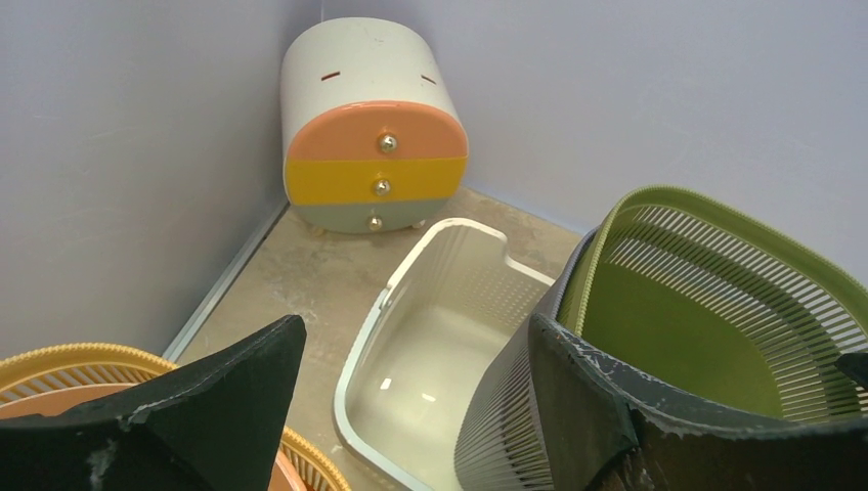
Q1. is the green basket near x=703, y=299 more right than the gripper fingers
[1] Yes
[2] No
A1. 1

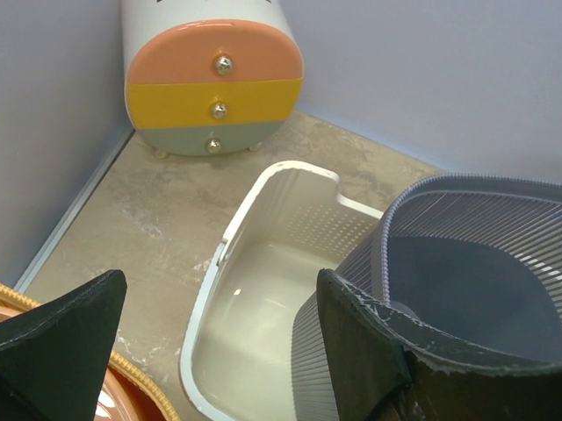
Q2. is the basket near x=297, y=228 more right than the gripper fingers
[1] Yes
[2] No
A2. 1

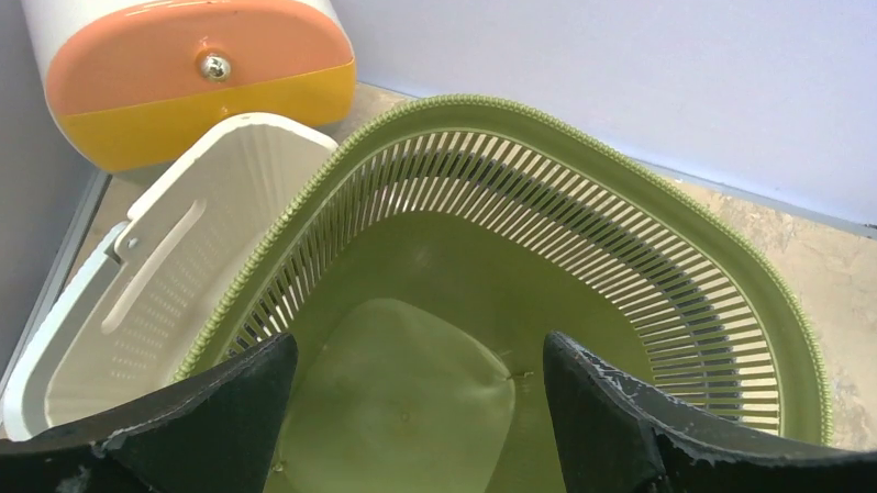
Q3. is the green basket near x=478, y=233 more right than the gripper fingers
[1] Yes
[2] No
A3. 1

